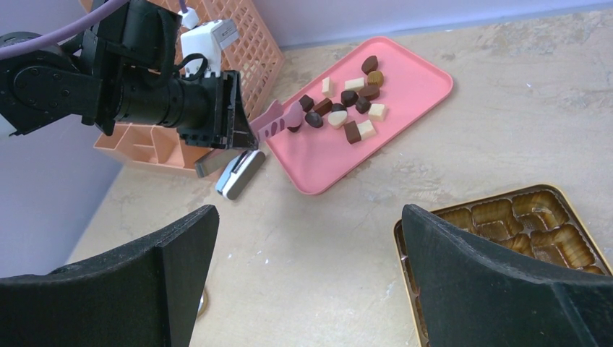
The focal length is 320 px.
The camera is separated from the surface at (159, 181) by 67 cm.
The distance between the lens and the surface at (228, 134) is 39 cm.
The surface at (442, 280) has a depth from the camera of 10 cm.
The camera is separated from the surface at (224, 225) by 54 cm.
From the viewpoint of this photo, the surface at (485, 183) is 41 cm away.
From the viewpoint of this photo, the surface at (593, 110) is 40 cm away.
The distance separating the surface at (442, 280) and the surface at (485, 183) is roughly 36 cm.
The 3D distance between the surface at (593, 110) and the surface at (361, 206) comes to 32 cm.
